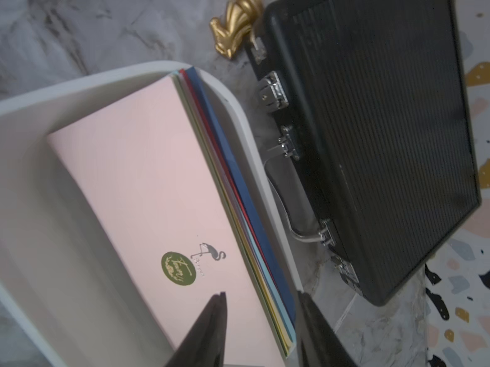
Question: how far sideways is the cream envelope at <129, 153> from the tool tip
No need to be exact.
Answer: Left 8 cm.

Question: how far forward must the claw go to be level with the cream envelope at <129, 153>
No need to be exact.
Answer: 6 cm.

